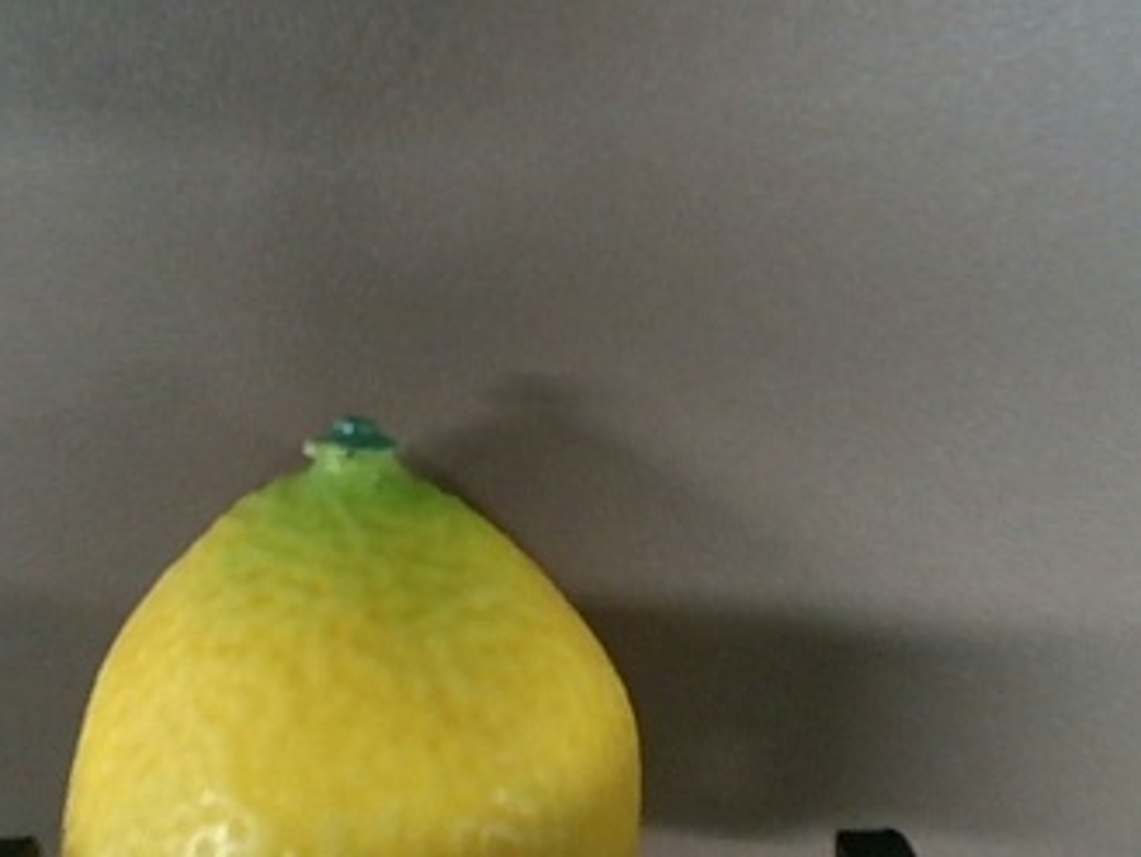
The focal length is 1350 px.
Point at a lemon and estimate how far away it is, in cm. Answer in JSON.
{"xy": [352, 827], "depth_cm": 11.3}
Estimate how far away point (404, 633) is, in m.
0.12
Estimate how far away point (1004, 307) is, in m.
0.14
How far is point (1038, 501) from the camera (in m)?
0.15
